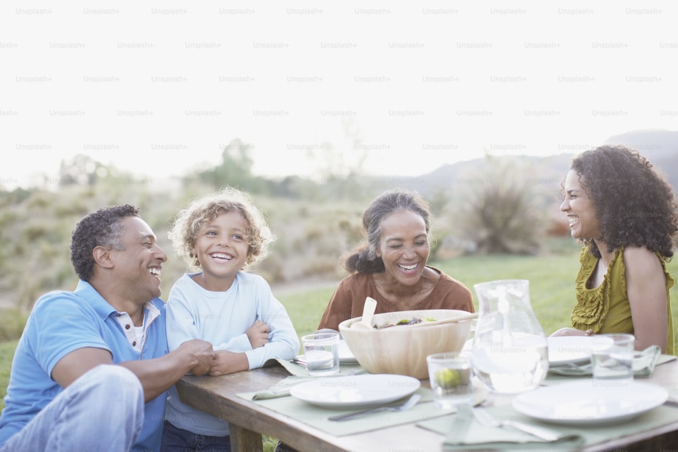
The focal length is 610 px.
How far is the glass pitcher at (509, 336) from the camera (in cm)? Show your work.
Opposite edges: (509, 279), (509, 394)
Actual size ≈ 29.7 cm
Apparent size = 394 - 279 = 115 px
Distance = focal length · actual size / apparent size = 610 · 29.7 / 115 = 157.5 cm
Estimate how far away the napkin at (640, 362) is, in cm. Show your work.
Opposite edges: (549, 371), (675, 357)
Actual size ≈ 36.1 cm
Apparent size = √((675 - 549)² + (371 - 357)²) = 127 px
Distance = focal length · actual size / apparent size = 610 · 36.1 / 127 = 173.4 cm
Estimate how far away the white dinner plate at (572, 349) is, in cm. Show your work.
Opposite edges: (548, 351), (590, 349)
Actual size ≈ 13.7 cm
Apparent size = √((590 - 548)² + (351 - 349)²) = 42 px
Distance = focal length · actual size / apparent size = 610 · 13.7 / 42 = 199.0 cm
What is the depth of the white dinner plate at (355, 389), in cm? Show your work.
Opposite edges: (290, 395), (420, 385)
Actual size ≈ 35.3 cm
Apparent size = √((420 - 290)² + (395 - 385)²) = 130 px
Distance = focal length · actual size / apparent size = 610 · 35.3 / 130 = 165.6 cm
